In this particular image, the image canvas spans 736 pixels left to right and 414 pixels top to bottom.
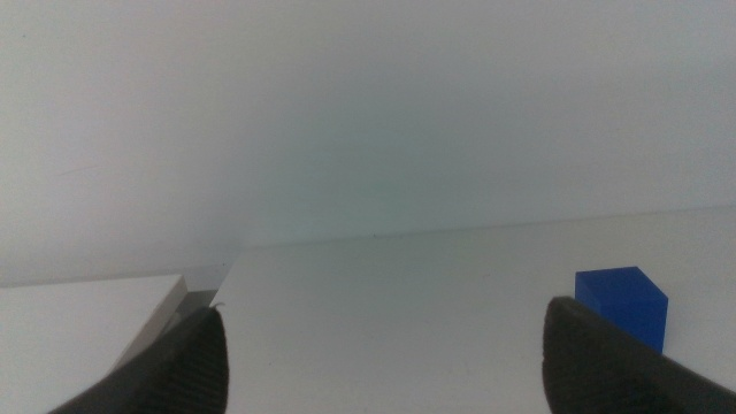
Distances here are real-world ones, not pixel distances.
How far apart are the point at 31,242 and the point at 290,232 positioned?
0.335 m

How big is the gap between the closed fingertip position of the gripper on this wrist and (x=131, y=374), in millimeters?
54

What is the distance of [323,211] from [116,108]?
26.4 centimetres

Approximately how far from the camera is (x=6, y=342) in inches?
20.58

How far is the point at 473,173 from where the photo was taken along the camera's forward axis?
0.616m

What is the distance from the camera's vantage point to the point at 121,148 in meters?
0.619

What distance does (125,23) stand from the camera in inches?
22.16

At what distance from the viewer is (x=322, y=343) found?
461 millimetres

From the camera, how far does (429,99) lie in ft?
1.912

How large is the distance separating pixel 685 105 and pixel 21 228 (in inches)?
31.84

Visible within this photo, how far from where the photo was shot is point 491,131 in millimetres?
595

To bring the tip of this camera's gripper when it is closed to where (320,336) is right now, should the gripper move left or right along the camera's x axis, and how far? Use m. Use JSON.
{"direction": "left", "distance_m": 0.052}

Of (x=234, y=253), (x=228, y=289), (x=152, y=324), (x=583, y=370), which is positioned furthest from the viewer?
(x=234, y=253)

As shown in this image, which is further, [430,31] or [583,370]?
[430,31]

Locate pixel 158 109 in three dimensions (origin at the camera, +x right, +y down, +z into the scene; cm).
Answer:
(-24.7, -11.5, 59.9)

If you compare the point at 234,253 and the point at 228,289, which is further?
the point at 234,253

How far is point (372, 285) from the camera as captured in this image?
0.545 meters

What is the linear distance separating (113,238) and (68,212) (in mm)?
61

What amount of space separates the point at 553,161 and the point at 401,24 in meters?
0.234

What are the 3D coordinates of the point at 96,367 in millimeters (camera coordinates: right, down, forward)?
(-246, 140, 463)

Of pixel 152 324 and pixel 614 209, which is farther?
pixel 614 209

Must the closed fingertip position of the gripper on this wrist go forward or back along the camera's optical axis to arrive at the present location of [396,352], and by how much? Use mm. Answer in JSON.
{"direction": "forward", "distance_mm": 318}

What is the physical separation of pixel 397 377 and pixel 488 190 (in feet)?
0.956

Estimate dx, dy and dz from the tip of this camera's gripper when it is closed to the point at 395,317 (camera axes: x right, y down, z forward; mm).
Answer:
(16, 72, 366)

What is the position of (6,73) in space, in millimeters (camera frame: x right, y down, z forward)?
(-414, -155, 587)

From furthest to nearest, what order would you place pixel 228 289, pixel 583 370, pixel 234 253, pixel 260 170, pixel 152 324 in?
1. pixel 234 253
2. pixel 260 170
3. pixel 228 289
4. pixel 152 324
5. pixel 583 370

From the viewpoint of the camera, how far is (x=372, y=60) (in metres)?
0.569
